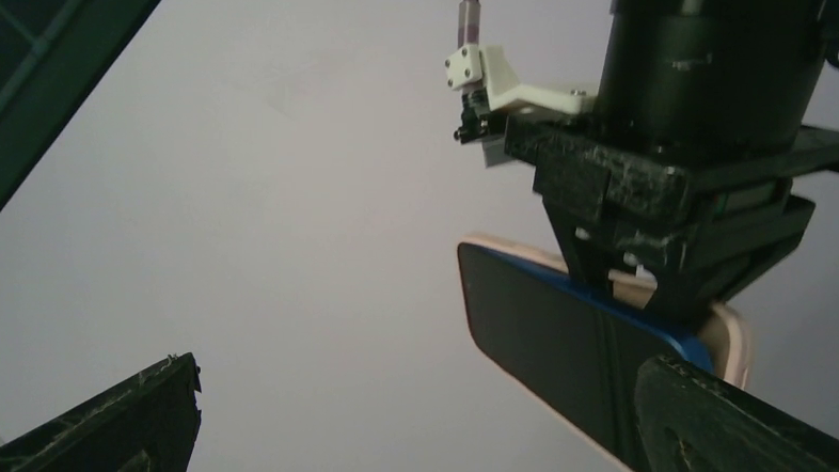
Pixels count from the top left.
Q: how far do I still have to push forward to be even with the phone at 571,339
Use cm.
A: 7.7
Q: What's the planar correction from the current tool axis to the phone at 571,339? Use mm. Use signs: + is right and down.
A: (63, 53)
